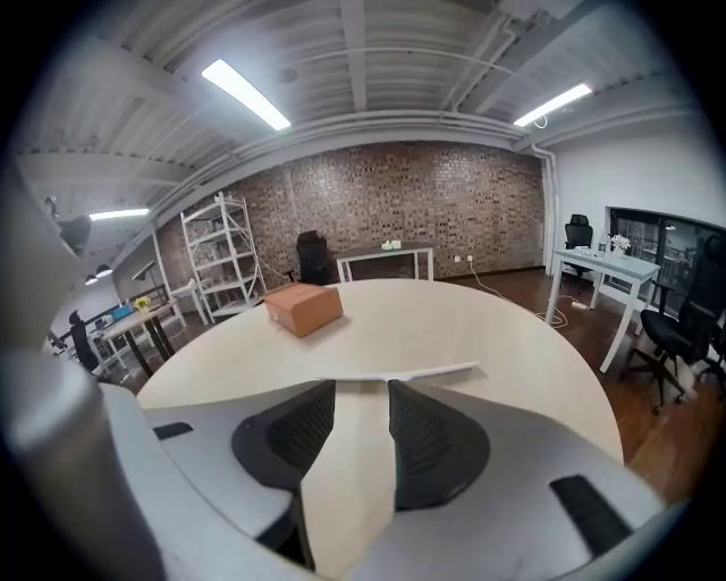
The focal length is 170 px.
- What depth does the camera see the box at x=303, y=305 at?
- 1.3 ft.
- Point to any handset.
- Not found.
